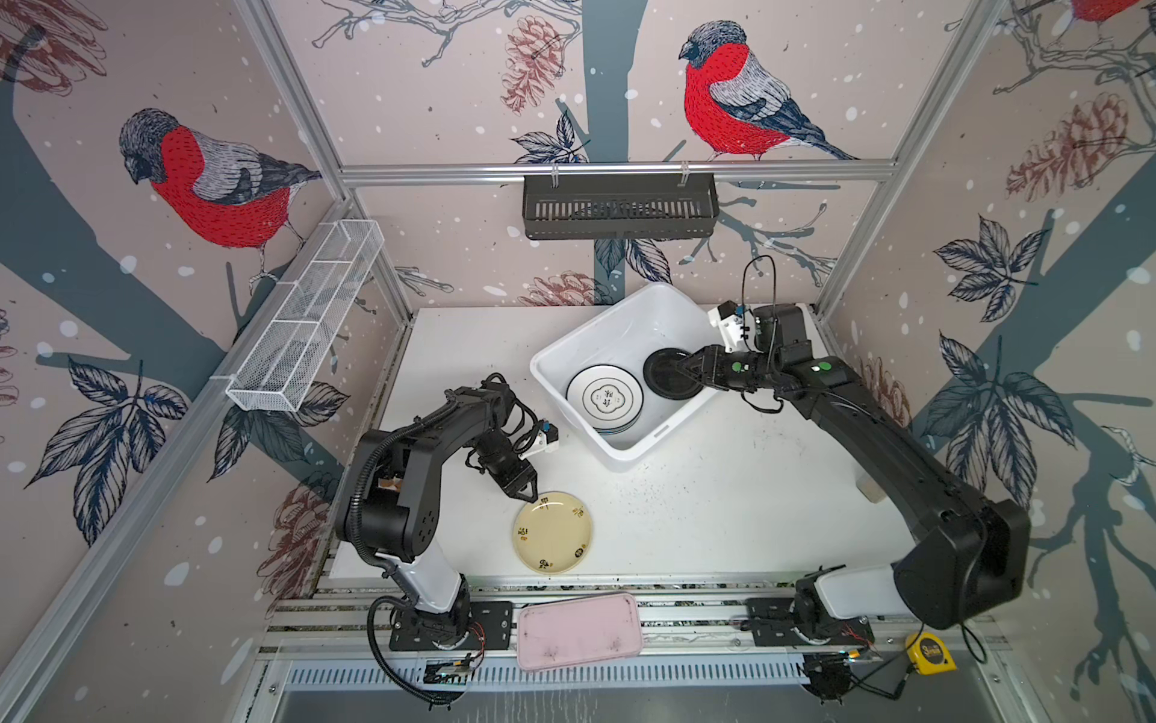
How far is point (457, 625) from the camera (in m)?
0.669
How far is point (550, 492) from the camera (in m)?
0.901
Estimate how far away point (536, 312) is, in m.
1.260
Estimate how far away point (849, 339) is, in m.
1.143
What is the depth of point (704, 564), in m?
0.816
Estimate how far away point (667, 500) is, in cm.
89.1
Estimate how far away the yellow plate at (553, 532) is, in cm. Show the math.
Edges: (516, 551), (590, 514)
True span ~ 15.6 cm
Span in pixels = sqrt((590 - 516)**2 + (551 - 514)**2) = 83 px
Focal length ~ 440 px
Distance from the camera = focal length * true span / span in pixels = 440 * 15.6 / 83 = 82.7 cm
